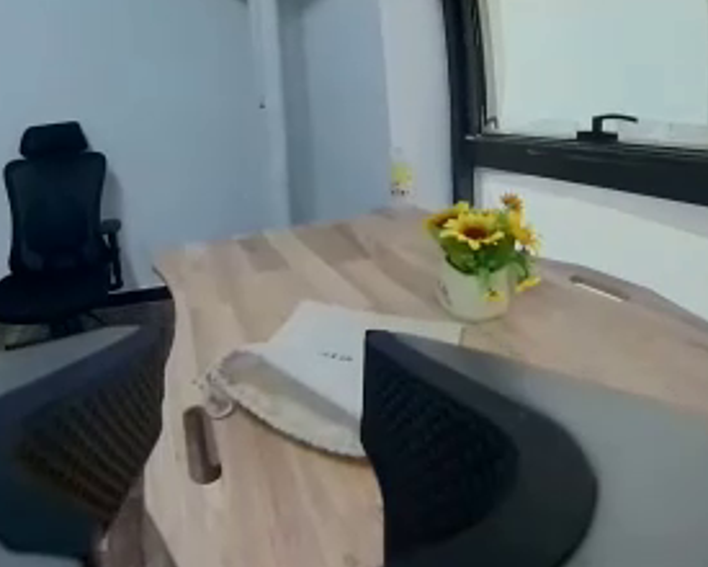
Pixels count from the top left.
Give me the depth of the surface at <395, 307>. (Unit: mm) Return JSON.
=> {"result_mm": 693}
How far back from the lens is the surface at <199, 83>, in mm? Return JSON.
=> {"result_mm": 1718}
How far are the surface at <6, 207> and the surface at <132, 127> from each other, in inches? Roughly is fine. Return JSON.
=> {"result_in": 33}
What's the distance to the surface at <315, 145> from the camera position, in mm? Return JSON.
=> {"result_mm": 1748}
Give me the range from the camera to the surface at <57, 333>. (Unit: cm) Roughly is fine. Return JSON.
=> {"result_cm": 147}
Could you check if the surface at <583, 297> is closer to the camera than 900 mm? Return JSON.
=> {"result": true}
